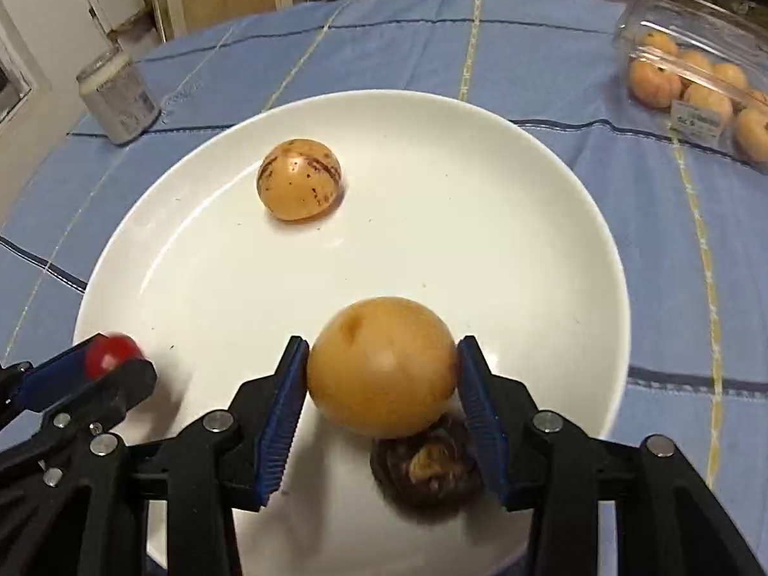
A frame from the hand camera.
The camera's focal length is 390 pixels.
Looking at this image, is the plate seen at (458,216) placed to the right or the left of the small fruit seen at (654,86)? Answer: left
Hey, can you tell me if the pale round fruit seen at (384,358) is wider than 70 millimeters? Write 1 for yes and 0 for no. Answer: 0
The plate seen at (458,216) is the target. Does the pale round fruit seen at (384,358) need to go farther from the camera or closer to it to reach it? Answer with one word. Answer: farther
The small fruit seen at (654,86) is the goal; which way does the pale round fruit seen at (384,358) move relative to the camera: farther or closer? Answer: farther
